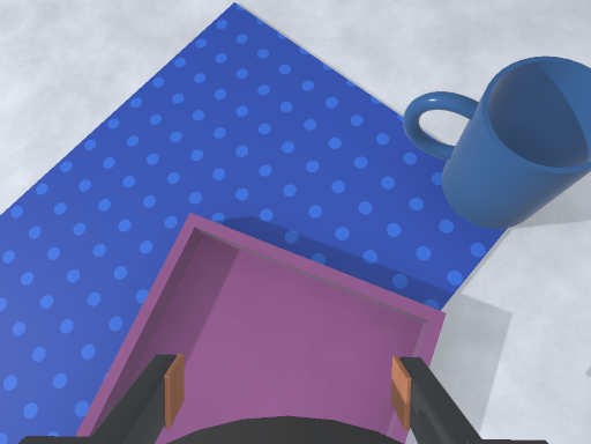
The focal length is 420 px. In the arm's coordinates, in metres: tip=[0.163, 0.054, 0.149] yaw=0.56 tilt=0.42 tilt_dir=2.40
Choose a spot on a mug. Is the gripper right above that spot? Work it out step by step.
Mug: pixel (529, 124)
Going straight down, the gripper lands at: (307, 370)
Offset right in the picture ≈ 0.143 m
Offset up in the picture ≈ 0.150 m
Picture right, in the arm's axes = (cos(yaw), sin(yaw)) = (cos(0.56), sin(0.56)) = (0.847, 0.531)
Picture up, in the arm's axes = (-sin(yaw), cos(yaw)) = (-0.531, 0.847)
Move = offset right · picture right + offset up · picture up = 0.143 · (0.847, 0.531) + 0.150 · (-0.531, 0.847) = (0.041, 0.203) m
Target = tip + move = (0.163, 0.054) + (0.041, 0.203) = (0.204, 0.257) m
Length of the move = √(0.041² + 0.203²) = 0.207 m
Lined up (within 0.02 m)? 0.207 ≥ 0.02, so no
